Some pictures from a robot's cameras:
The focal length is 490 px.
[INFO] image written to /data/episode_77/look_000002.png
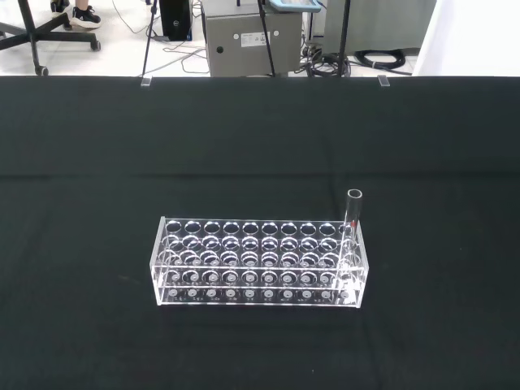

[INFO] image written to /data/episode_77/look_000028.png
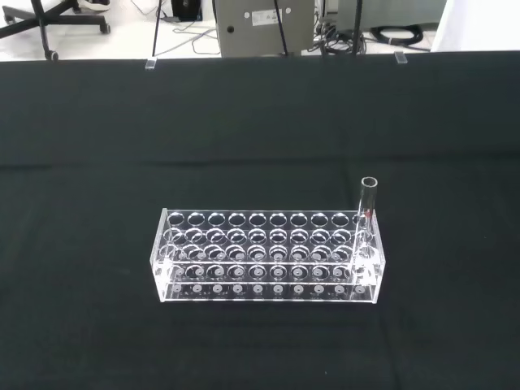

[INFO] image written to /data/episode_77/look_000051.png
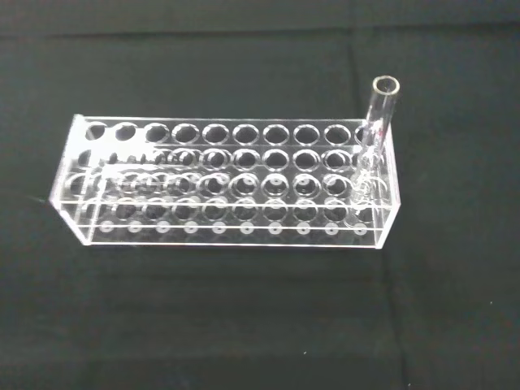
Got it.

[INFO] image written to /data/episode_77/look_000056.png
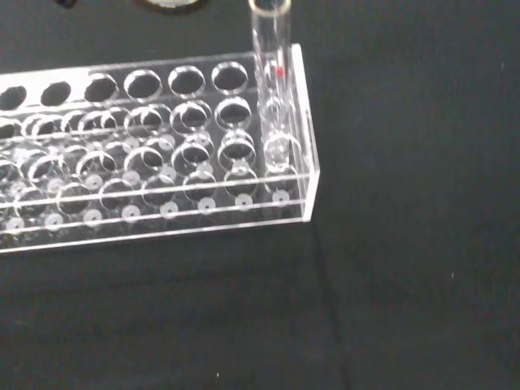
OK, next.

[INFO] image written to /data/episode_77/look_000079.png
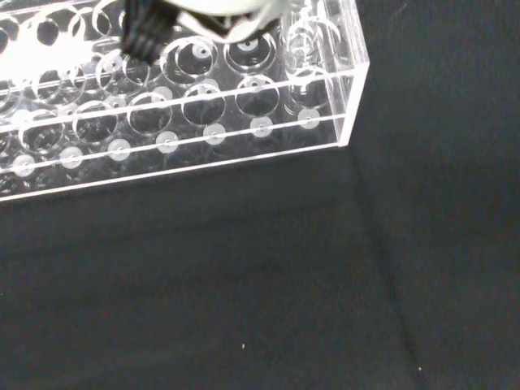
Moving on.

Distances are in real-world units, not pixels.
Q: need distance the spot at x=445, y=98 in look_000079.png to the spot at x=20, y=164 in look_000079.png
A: about 8.4 in
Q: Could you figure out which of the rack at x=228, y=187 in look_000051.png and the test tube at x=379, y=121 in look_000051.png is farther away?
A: the rack
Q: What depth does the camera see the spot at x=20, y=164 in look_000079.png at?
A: about 9.7 in
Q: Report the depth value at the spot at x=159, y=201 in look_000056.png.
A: about 12.5 in
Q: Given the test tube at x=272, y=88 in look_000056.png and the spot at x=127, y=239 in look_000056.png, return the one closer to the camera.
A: the test tube at x=272, y=88 in look_000056.png
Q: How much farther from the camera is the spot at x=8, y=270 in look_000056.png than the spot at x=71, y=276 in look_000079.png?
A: 2.9 in
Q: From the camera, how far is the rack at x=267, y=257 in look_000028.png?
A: about 21.8 in
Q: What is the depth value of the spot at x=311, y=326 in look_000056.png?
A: about 11.4 in
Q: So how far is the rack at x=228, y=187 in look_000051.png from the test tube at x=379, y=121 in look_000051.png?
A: about 4.9 in
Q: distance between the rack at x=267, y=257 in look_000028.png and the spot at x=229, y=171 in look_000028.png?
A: about 8.9 in
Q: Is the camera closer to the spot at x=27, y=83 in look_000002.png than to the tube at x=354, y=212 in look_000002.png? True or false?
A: false
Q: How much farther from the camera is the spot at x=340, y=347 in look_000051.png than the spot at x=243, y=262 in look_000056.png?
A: 2.5 in
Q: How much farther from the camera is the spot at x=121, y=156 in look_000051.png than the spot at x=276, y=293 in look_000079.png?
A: 6.5 in
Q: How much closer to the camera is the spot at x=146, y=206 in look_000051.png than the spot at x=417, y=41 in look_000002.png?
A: 88.9 in
